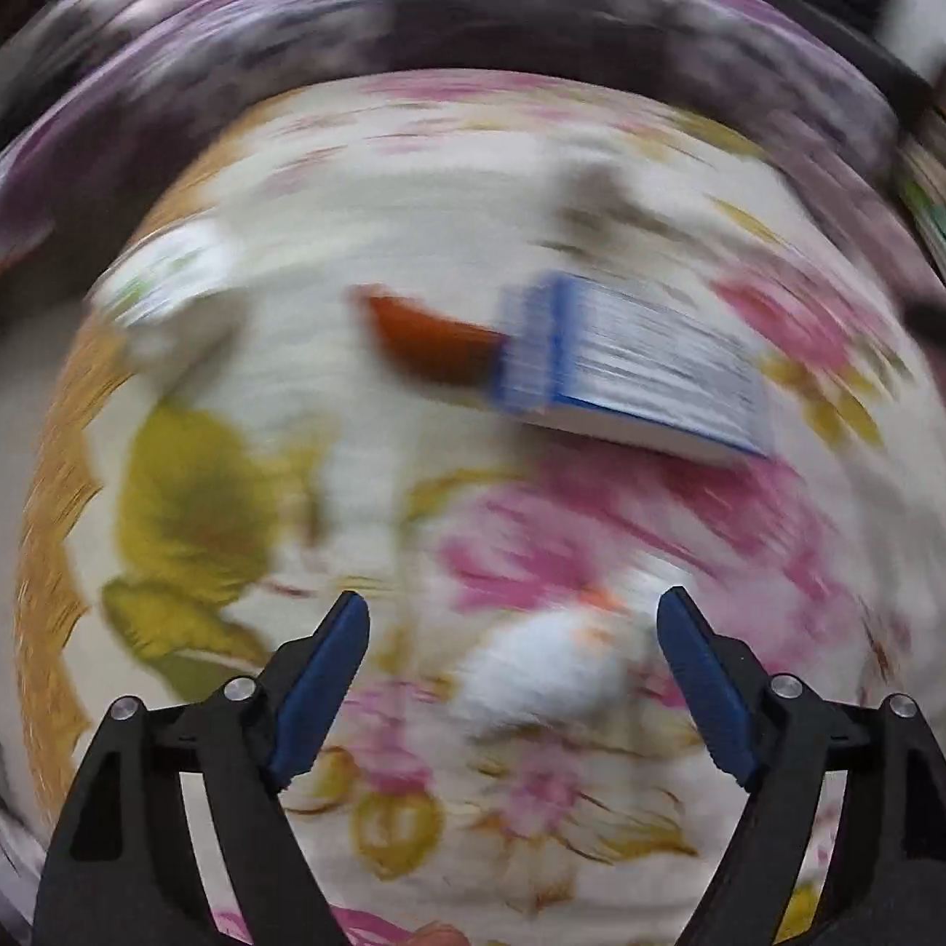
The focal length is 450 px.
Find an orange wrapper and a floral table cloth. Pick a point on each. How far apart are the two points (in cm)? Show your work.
Orange wrapper: at (428, 340), depth ≈ 16.1 cm
Floral table cloth: at (407, 220), depth ≈ 19.2 cm
Gap across the image ≈ 8.1 cm
Depth gap = 19.2 − 16.1 = 3.1 cm
Total distance = √(gap across the image² + depth gap²) = √(8.1² + 3.1²) = 8.7 cm
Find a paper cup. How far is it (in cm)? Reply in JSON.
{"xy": [166, 283], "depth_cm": 14.5}
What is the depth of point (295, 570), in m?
0.152
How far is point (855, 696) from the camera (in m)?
0.148
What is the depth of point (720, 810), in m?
0.134
